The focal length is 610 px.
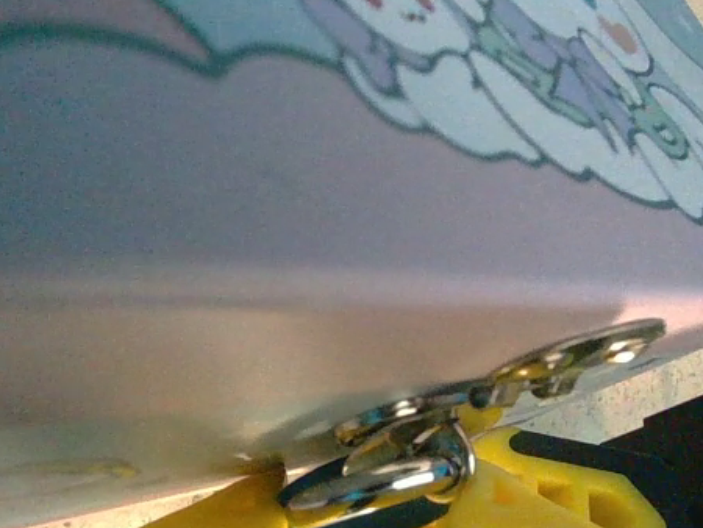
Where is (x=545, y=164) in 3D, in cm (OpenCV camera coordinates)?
(2.0, -1.0, 6.1)

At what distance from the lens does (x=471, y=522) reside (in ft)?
0.24

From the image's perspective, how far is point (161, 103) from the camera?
0.124 ft

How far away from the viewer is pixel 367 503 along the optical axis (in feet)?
0.23

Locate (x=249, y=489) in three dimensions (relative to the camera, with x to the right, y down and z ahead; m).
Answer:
(-0.014, 0.031, 0.082)

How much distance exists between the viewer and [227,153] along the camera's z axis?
0.04 meters

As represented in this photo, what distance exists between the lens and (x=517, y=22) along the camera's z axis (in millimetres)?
71

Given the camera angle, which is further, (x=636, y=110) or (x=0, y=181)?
(x=636, y=110)

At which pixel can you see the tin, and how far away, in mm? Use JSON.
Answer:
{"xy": [328, 189], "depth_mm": 43}

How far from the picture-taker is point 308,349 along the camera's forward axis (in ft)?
0.16

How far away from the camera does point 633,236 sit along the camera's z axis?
66 mm

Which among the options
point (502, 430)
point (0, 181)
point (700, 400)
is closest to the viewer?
point (0, 181)

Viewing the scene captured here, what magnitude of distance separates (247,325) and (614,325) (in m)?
0.04

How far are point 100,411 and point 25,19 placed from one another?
0.03 m

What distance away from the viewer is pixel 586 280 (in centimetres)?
5.7

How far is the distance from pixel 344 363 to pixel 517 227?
19mm

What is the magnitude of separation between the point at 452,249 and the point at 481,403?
0.03 m

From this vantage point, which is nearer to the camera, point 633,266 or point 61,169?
point 61,169
